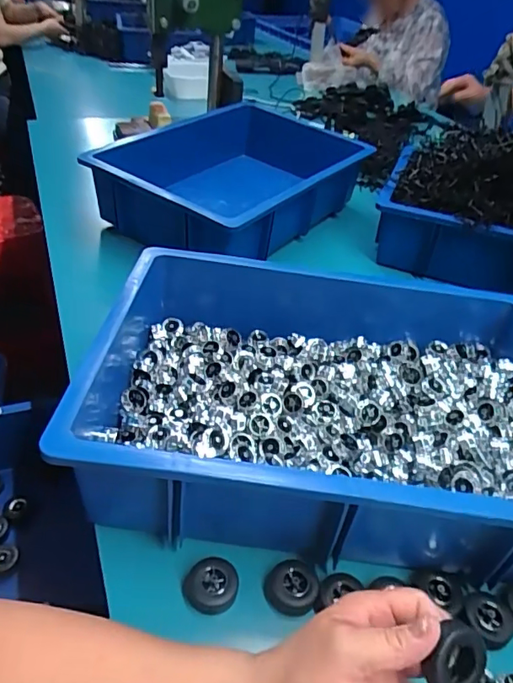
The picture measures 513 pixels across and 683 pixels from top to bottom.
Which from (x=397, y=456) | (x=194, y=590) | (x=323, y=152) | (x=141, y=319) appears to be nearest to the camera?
(x=194, y=590)

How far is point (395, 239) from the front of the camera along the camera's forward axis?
33.39 inches

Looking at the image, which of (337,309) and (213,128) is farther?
(213,128)

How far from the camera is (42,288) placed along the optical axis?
1.515 metres

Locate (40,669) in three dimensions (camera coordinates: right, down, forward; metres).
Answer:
(-0.127, 0.192, 0.306)

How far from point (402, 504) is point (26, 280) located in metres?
1.431

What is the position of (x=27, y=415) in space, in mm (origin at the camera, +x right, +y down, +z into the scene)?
(-329, 106, 739)

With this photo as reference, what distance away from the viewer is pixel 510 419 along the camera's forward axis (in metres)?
0.523

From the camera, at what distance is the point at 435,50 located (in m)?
2.406

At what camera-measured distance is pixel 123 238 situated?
0.878 metres

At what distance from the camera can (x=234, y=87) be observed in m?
1.319

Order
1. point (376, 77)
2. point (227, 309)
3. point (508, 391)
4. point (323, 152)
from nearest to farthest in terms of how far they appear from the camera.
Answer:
point (508, 391)
point (227, 309)
point (323, 152)
point (376, 77)

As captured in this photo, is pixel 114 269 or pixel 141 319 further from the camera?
pixel 114 269

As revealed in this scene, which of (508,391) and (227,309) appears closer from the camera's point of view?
(508,391)

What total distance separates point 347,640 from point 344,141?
3.304 feet

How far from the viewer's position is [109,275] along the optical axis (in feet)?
2.972

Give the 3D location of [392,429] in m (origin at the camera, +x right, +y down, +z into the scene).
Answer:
(0.135, 0.087, 0.514)

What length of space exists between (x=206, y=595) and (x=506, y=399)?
35.7cm

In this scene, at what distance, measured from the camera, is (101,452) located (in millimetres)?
360

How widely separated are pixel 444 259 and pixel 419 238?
0.187 ft

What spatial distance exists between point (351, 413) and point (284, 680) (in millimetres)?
275

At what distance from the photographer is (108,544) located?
437 millimetres

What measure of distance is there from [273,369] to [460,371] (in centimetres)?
21.2
